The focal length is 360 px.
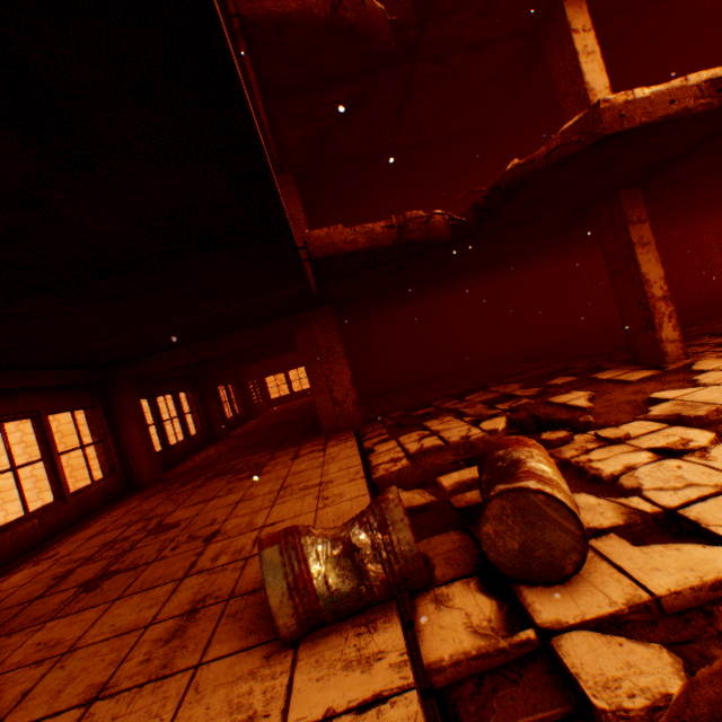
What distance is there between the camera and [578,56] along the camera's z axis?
546cm

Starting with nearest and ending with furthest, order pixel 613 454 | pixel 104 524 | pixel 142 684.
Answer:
1. pixel 142 684
2. pixel 613 454
3. pixel 104 524

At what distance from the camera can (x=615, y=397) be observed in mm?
4770

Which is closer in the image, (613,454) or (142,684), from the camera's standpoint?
(142,684)

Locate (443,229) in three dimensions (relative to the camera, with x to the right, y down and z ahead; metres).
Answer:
(1.17, -1.85, 5.09)

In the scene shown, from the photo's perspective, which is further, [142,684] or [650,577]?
[142,684]

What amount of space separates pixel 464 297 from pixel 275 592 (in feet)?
41.6

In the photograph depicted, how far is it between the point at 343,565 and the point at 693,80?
523 cm

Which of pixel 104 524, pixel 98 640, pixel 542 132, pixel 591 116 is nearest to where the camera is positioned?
pixel 98 640

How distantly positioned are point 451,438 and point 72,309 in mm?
4712

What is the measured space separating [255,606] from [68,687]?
1.07 metres

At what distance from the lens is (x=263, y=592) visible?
96.0 inches

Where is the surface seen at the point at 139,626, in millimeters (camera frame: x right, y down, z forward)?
(-1516, 1817, 2469)

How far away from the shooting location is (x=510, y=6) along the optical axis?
210 inches

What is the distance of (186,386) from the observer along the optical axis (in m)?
11.7

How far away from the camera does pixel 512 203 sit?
464 centimetres

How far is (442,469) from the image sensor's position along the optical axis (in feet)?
14.9

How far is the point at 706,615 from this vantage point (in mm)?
1599

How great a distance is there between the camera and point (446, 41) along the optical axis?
18.4ft

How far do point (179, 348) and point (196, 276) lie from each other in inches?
176

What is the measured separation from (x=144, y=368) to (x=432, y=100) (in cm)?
788

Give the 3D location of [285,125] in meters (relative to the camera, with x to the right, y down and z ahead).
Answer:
(-1.33, -4.16, 6.38)
